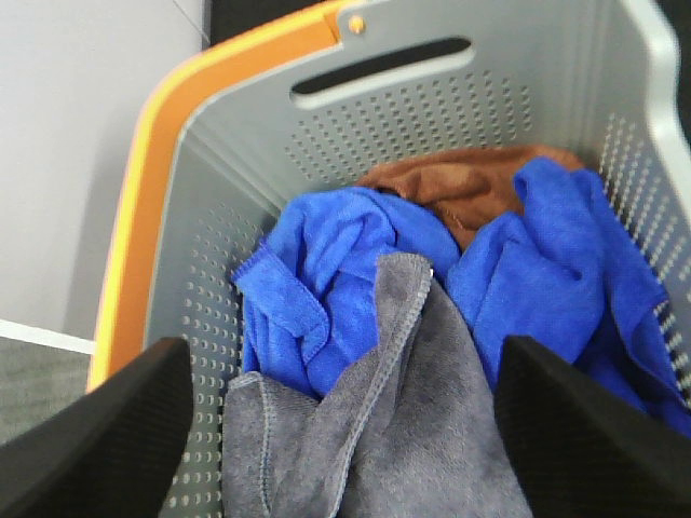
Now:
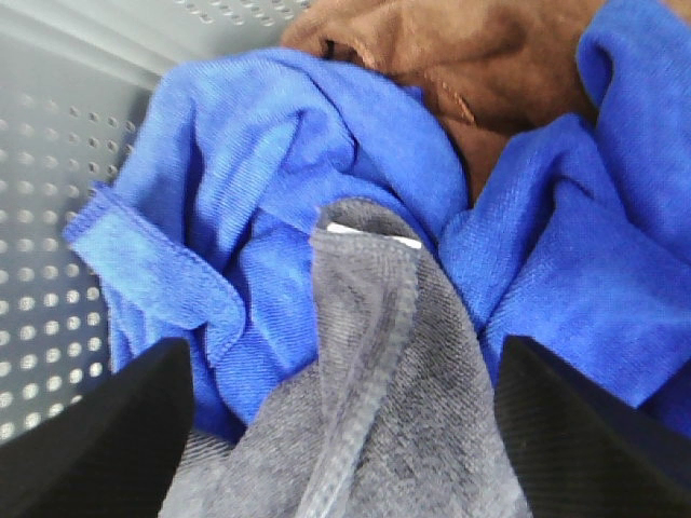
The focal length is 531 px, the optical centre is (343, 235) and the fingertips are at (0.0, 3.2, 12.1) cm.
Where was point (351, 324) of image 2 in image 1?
[395, 308]
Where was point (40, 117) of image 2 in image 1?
[226, 215]
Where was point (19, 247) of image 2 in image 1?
[209, 279]
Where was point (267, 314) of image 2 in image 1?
[342, 331]
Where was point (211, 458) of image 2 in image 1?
[307, 407]
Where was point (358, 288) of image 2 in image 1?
[400, 285]
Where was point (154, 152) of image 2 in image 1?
[283, 236]
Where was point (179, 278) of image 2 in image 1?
[295, 301]
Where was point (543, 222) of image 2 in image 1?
[497, 259]
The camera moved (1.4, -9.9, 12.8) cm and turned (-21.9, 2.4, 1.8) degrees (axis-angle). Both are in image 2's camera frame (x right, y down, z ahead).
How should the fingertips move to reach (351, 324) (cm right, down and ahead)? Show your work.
Same point in image 1: (395, 308)
Lens distortion: small
Corrected for the turn = (395, 308) rotated by (21.9, -2.4, -1.8) degrees = (372, 101)
Shift in y = 101 − 324 = -223 px
Pixels from centre = 101 − 235 = -134 px
Depth = (focal length × move down − pixels from centre × move ahead) ÷ shift = (531 × (-9.9) − (-134) × 12.8) ÷ (-223) = (-5256.9 − (-1715.2)) ÷ (-223) = -3541.7 ÷ (-223) = 15.9 cm
Right of the camera = (x − centre x) × depth ÷ focal length = (351 − 343) × 15.9 ÷ 531 = 0.2 cm
Down from the camera = (y − centre y) × depth ÷ focal length = (324 − 235) × 15.9 ÷ 531 = 2.7 cm
From the fingertips = (right, down, depth) − fingertips = (0.2, 2.7, 15.9) − (0.0, 3.2, 12.1) = (0.2, -0.5, 3.8) cm
Between the fingers? no
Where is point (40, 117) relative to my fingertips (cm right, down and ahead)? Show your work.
Same point in image 1: (226, 215)
Lens distortion: small
Corrected for the turn = (226, 215) rotated by (21.9, -2.4, -1.8) degrees = (186, 1)
Shift in x = 186 − 40 = 146 px
Pixels from centre = 186 − 343 = -157 px
Depth = (focal length × move right − pixels from centre × move ahead) ÷ shift = (531 × 1.4 − (-157) × 12.8) ÷ 146 = (743.4 − (-2009.6)) ÷ 146 = 2753 ÷ 146 = 18.9 cm
Right of the camera ≈ -10.7 cm
Down from the camera ≈ -4.1 cm
From the fingertips = (right, down, depth) − fingertips = (-10.7, -4.1, 18.9) − (0.0, 3.2, 12.1) = (-10.7, -7.3, 6.8) cm
Between the fingers? no
